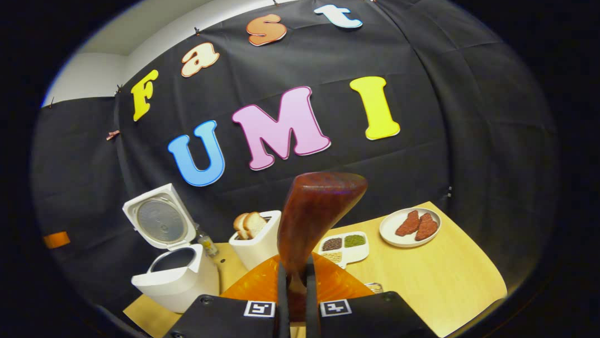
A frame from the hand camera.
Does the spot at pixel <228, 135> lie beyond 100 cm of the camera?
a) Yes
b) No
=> b) No
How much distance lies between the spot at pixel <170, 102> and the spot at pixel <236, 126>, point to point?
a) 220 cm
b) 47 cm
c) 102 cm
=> b) 47 cm
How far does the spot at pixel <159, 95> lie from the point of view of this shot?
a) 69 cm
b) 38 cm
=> a) 69 cm
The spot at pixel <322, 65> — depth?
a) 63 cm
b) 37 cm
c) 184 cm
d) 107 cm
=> a) 63 cm
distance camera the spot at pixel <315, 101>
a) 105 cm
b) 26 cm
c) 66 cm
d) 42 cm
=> c) 66 cm
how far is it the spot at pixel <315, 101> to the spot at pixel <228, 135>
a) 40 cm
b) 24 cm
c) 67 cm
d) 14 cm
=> a) 40 cm
